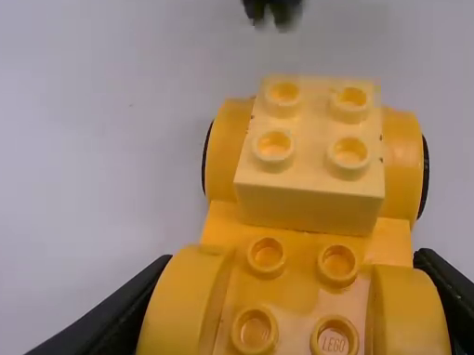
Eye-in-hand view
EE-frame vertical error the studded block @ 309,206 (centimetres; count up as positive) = 2.3
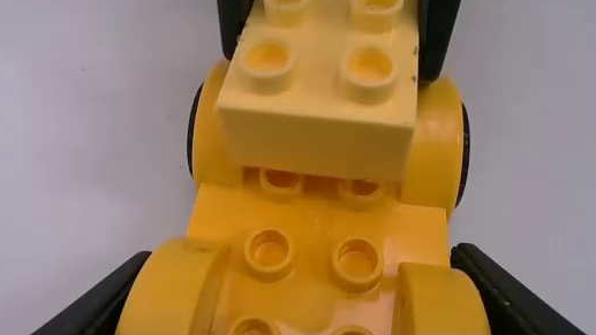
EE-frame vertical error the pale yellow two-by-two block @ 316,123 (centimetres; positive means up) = 3.8
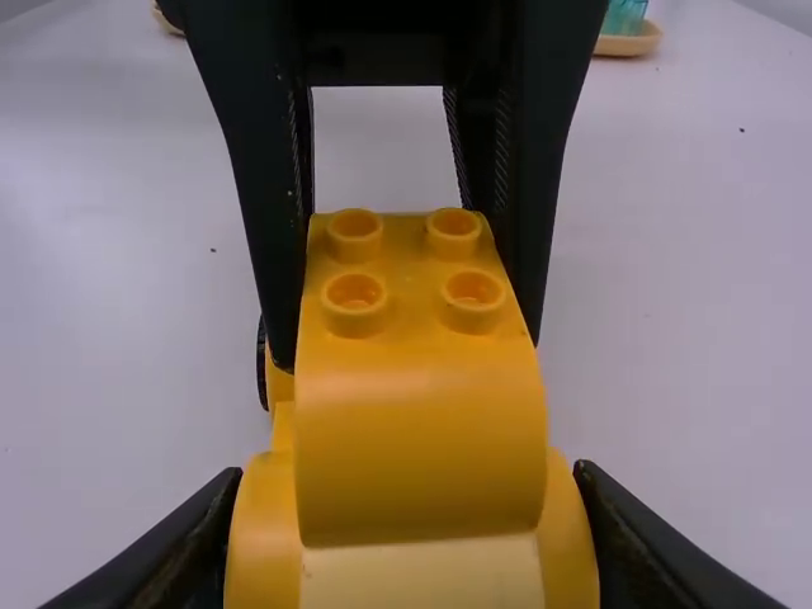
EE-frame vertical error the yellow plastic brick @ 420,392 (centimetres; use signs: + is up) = 3.5
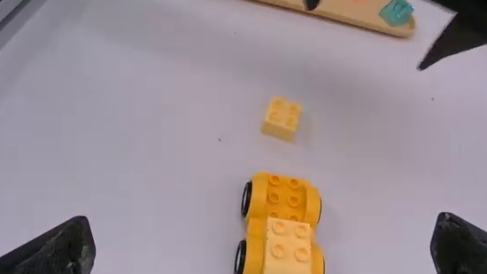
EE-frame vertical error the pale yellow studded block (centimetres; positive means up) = -11.8
